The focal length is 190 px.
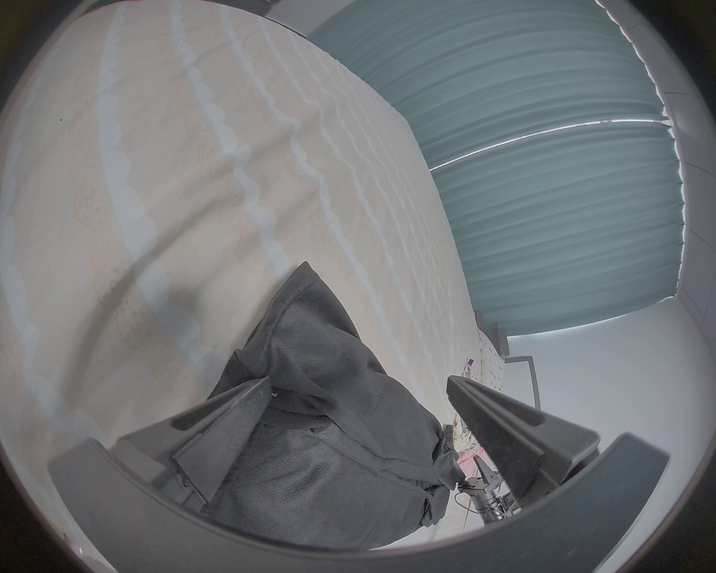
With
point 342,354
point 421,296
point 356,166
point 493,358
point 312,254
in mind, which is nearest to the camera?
point 342,354

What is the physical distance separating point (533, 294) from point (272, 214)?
2.049 meters

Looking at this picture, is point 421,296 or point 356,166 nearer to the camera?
point 356,166

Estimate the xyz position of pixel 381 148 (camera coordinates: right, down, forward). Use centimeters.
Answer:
(5.3, -30.6, 37.1)

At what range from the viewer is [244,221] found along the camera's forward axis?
0.115m

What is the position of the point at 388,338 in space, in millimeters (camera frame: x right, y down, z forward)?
(39, 66, 241)

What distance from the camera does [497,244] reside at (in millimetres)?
1337

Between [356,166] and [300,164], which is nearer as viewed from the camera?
[300,164]

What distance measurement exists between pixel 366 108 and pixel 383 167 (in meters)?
0.208

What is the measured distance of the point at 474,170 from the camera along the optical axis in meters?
1.145

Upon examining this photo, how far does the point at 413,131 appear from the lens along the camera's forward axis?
1.197 m

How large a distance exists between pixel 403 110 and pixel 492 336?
2.185 metres

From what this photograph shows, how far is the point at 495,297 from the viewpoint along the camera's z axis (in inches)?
62.05

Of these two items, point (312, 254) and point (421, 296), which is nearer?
point (312, 254)

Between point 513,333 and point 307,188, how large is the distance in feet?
7.632

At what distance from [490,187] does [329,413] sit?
165.4 centimetres

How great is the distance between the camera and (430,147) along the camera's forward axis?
1208 millimetres

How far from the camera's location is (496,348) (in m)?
1.550

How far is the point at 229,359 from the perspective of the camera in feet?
0.304

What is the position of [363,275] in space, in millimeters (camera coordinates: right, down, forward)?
(6, -13, 218)

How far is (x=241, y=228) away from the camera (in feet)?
0.369

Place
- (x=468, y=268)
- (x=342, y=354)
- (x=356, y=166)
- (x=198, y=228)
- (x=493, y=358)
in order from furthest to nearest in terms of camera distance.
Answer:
(x=468, y=268), (x=493, y=358), (x=356, y=166), (x=342, y=354), (x=198, y=228)

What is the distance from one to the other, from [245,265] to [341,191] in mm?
149
